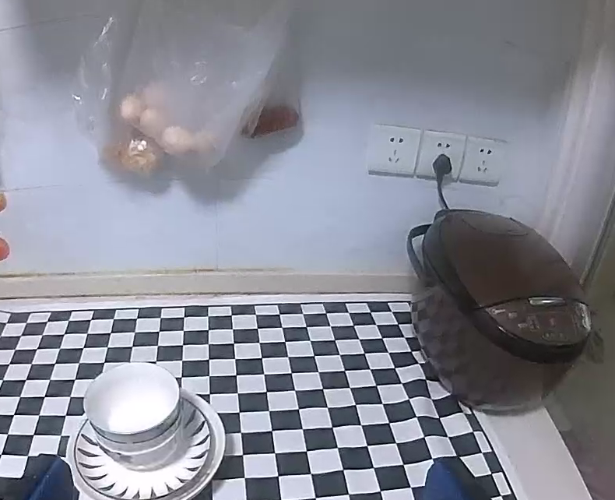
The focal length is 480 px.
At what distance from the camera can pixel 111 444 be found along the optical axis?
1.543ft

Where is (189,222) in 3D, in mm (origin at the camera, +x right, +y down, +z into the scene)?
(-213, -53, 855)

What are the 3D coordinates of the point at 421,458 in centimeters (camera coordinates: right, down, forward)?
(16.9, 28.8, 62.1)

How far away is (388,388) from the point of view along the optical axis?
2.428 ft

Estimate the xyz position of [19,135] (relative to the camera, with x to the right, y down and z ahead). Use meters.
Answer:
(-0.488, -0.219, 0.708)

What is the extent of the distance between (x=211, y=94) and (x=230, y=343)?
413 mm

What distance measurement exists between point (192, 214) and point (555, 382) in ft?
2.194

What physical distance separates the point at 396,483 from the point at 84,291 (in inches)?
26.75

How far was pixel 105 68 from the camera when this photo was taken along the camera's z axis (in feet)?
1.971

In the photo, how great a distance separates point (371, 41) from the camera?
2.390 ft

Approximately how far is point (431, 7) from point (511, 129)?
0.908 ft

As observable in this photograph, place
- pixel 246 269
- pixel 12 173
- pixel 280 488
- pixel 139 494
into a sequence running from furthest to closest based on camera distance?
pixel 246 269, pixel 12 173, pixel 280 488, pixel 139 494

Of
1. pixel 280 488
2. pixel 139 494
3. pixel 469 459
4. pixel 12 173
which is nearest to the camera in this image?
pixel 139 494

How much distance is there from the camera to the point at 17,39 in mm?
623

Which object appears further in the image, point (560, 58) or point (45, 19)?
point (560, 58)

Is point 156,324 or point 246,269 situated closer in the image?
point 156,324

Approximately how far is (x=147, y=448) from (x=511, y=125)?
2.677 feet

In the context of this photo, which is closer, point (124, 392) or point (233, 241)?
point (124, 392)

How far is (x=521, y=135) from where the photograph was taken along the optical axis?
84.6cm

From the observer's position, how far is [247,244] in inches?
35.25

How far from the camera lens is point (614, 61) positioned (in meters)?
0.645

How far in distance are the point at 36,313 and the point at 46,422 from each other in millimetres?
293

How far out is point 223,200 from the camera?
841 mm
